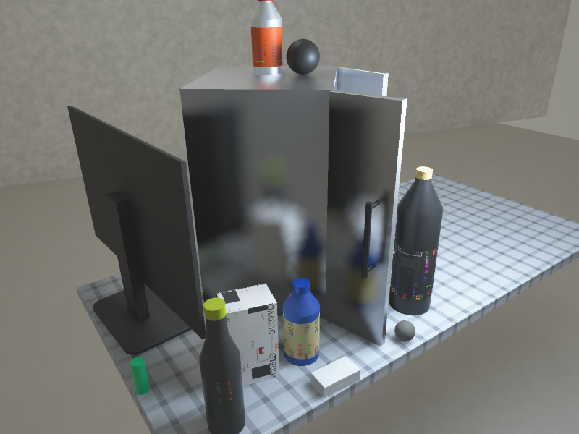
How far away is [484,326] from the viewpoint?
6.875 feet

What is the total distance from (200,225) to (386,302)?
0.386m

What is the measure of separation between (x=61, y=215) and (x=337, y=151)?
292.3cm

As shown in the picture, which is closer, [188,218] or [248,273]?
[188,218]

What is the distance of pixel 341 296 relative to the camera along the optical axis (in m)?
0.928

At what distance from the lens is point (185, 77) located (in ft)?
12.813

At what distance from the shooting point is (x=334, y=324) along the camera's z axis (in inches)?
38.07

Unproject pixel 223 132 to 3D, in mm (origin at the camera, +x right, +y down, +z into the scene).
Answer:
(-118, -150, 840)

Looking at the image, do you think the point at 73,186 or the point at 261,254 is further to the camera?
the point at 73,186

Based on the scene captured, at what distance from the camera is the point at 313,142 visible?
32.61 inches

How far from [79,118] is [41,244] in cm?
220.4

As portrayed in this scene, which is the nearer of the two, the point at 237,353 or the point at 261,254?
the point at 237,353

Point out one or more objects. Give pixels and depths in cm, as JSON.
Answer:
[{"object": "block", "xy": [335, 376], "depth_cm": 80.8}, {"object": "ball", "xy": [404, 330], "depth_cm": 90.1}]

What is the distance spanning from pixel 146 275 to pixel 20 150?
336.3 centimetres

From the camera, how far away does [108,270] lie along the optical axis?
8.453 ft

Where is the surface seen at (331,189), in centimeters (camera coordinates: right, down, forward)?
(7.5, -5.0, 85.0)

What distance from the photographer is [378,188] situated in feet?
2.575

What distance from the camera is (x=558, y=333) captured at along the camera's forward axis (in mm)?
2048
